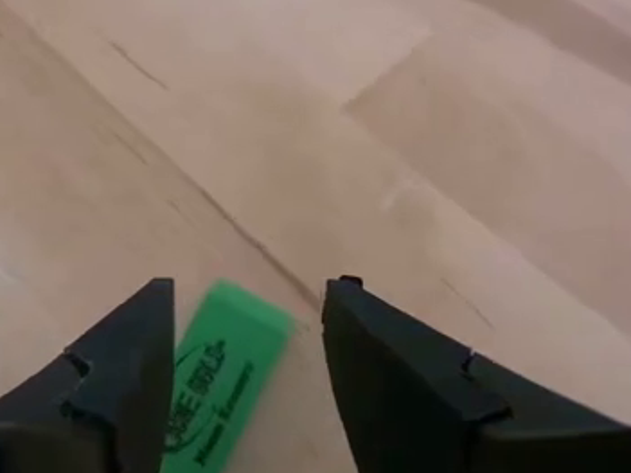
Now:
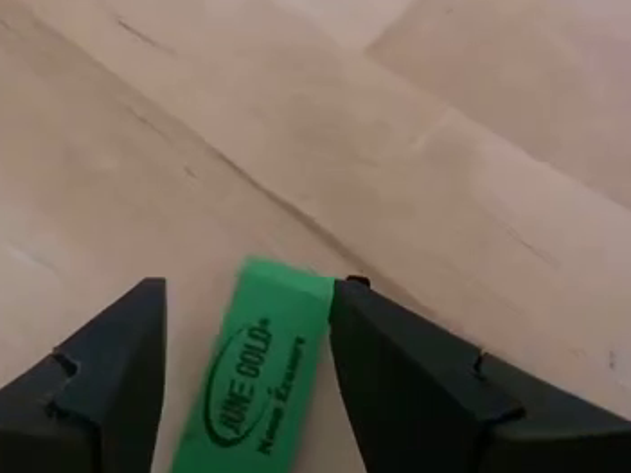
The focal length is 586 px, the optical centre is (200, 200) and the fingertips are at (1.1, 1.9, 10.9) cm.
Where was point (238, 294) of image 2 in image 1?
[200, 315]
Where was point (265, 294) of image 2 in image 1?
[224, 318]
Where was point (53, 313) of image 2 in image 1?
[22, 325]
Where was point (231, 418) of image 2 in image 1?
[176, 427]
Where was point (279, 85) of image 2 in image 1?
[260, 128]
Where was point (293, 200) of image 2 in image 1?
[262, 239]
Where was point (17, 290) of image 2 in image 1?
out of view
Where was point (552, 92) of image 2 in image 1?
[505, 168]
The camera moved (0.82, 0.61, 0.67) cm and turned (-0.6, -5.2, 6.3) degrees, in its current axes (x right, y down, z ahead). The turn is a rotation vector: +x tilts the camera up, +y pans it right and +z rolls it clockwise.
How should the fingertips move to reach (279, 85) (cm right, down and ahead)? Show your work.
Match in image 1: (260, 128)
Lens distortion: small
Without the rotation = (260, 128) rotated by (0.6, 5.2, -6.3) degrees = (306, 112)
Parallax in x = 306 − 279 = 27 px
Pixels from centre = 306 − 200 = 106 px
Depth = (focal length × move right − pixels from centre × move ahead) / parallax = (586 × 0.82 − 106 × 0.67) / 27 = (480.52 − 71.02) / 27 = 409.5 / 27 = 15.2 cm
Right of the camera = (x − centre x) × depth / focal length = (279 − 200) × 15.2 / 586 = 2.0 cm
Down from the camera = (y − centre y) × depth / focal length = (85 − 200) × 15.2 / 586 = -3.0 cm
Offset = (right, down, depth) − fingertips = (2.0, -3.0, 15.2) − (1.1, 1.9, 10.9) = (0.9, -4.9, 4.3) cm
If I closed now, would that point be between the fingertips? no
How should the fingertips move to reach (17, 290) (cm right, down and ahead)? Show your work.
Match in image 1: out of view, so can't triangulate
Estimated depth ≈ 13.1 cm
Right of the camera = (x − centre x) × depth / focal length = (17 − 200) × 13.1 / 586 = -4.1 cm
Down from the camera = (y − centre y) × depth / focal length = (290 − 200) × 13.1 / 586 = 2.0 cm
Offset = (right, down, depth) − fingertips = (-4.1, 2.0, 13.1) − (1.1, 1.9, 10.9) = (-5.2, 0.1, 2.2) cm
If I closed now, would that point be between the fingertips? no
